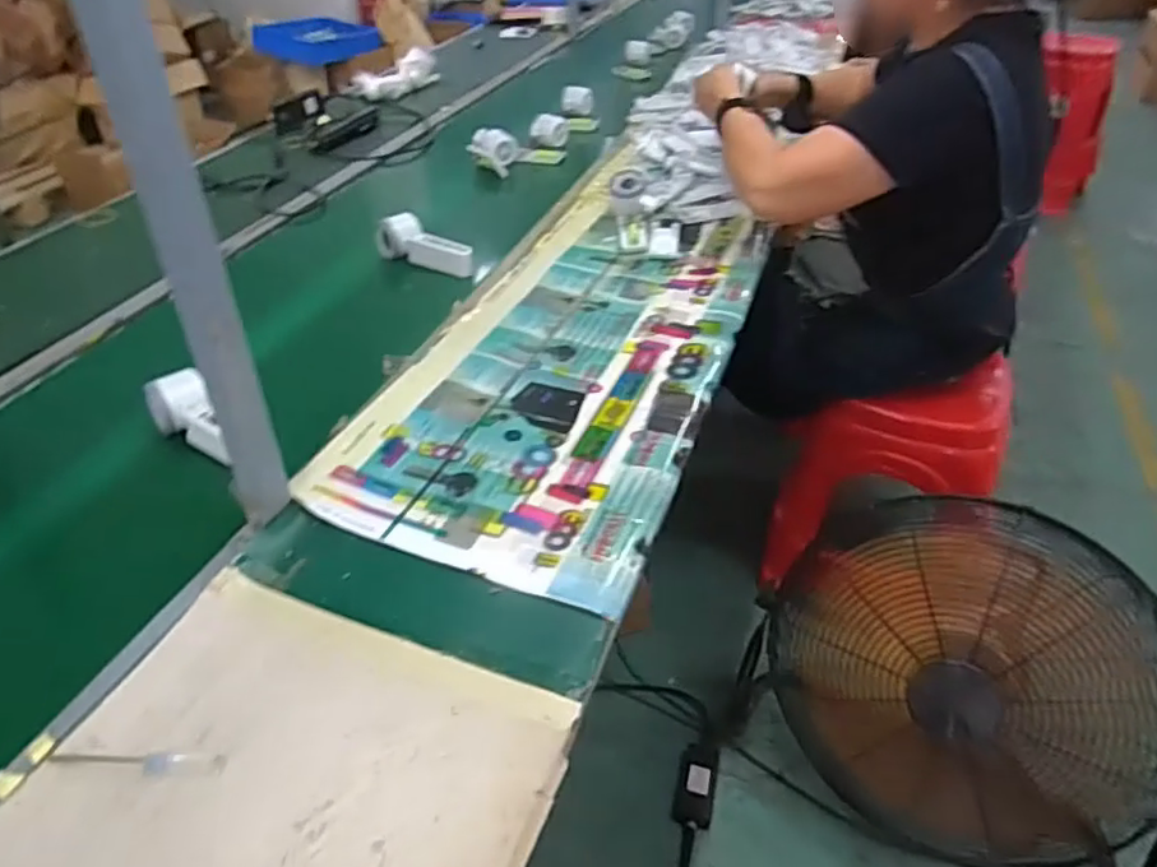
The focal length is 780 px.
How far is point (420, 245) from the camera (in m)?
1.124
